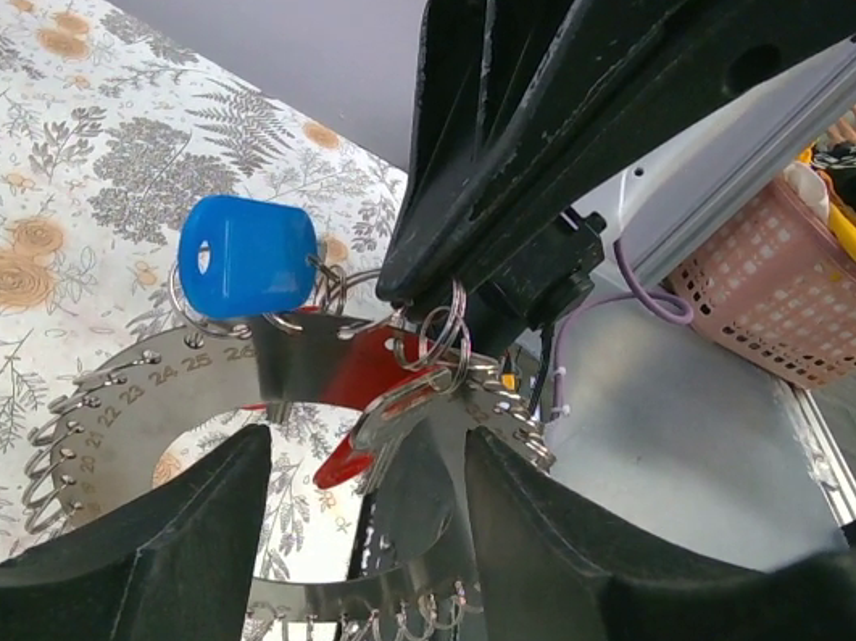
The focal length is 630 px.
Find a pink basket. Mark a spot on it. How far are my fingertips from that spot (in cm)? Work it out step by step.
Where the fingertips would meet: pixel (363, 436), depth ≈ 14.9 cm
Pink basket: pixel (774, 289), depth ≈ 69.7 cm
Forward = object depth - fingertip depth = 69.7 - 14.9 = 54.8 cm
Right of the fingertips ≈ 44.8 cm
Down from the fingertips ≈ -9.6 cm
Total distance = sqrt(forward^2 + right^2 + down^2) = sqrt(54.8^2 + 44.8^2 + (-9.6)^2) = 71.4 cm
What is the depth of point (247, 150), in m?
0.551
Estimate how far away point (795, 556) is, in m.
0.561
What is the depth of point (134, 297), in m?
0.386
